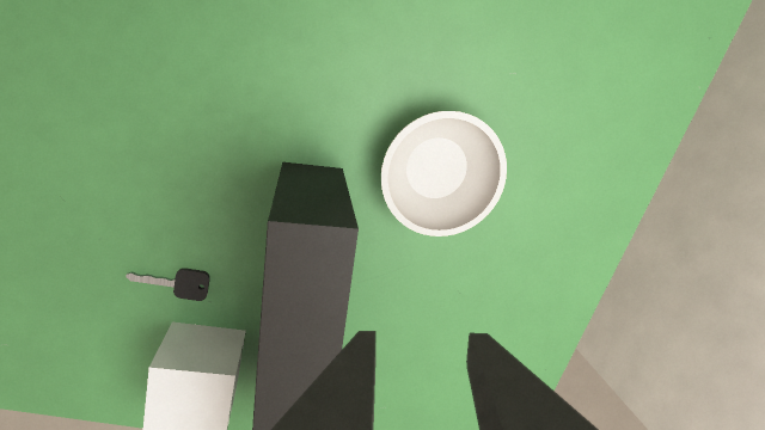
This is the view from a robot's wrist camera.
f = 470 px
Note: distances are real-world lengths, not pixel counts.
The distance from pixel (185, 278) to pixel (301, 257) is 6.0 in.
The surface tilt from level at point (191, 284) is 1°.
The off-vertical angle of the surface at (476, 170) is 52°.
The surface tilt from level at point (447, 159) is 0°.
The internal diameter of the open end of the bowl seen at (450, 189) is 3.0 in.
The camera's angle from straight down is 21°.
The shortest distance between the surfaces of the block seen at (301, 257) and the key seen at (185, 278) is 1.7 in.
